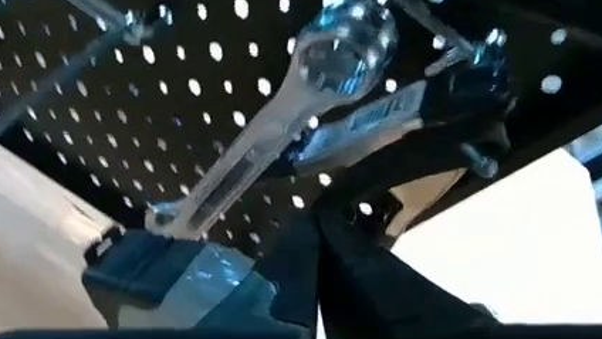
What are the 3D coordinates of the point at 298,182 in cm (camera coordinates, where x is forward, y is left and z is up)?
(24.1, 0.2, -0.6)

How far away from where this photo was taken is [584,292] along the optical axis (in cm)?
73.8

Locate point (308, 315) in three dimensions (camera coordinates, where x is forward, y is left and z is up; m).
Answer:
(0.062, -0.001, -0.019)

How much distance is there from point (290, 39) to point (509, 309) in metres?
0.54

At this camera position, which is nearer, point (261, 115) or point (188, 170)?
point (261, 115)

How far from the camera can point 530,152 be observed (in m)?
0.16

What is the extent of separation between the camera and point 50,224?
0.985 feet

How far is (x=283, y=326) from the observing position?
59mm

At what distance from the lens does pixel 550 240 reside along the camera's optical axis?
0.77 metres

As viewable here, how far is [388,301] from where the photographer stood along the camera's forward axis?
66 millimetres

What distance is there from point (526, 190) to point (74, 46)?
792 mm

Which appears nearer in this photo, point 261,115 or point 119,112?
point 261,115

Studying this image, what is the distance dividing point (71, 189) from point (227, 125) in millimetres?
143

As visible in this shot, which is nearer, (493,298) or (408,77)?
(408,77)

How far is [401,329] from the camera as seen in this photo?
0.06 metres

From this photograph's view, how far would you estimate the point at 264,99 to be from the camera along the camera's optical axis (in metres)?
0.20

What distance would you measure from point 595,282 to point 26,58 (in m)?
0.87
